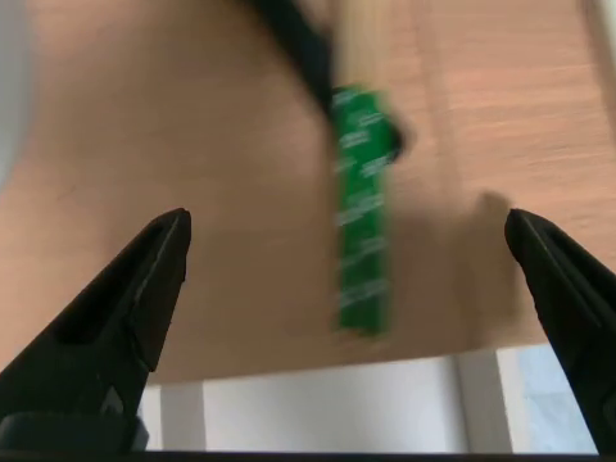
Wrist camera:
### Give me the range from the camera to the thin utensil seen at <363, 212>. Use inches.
4.9

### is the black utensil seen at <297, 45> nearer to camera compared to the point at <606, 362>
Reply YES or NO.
NO

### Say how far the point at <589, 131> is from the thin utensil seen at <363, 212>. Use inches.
3.3

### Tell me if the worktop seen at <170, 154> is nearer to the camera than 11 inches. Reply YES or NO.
YES

